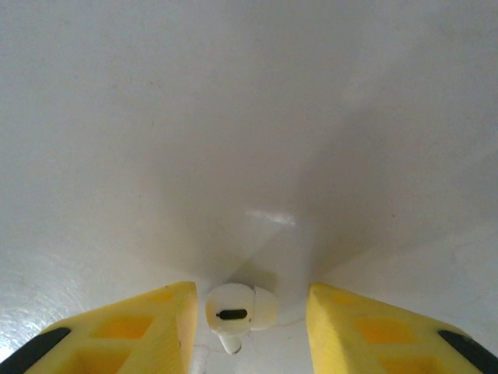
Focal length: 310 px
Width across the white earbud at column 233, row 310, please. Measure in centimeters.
1.9

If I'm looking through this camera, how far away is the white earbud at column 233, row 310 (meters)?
0.088

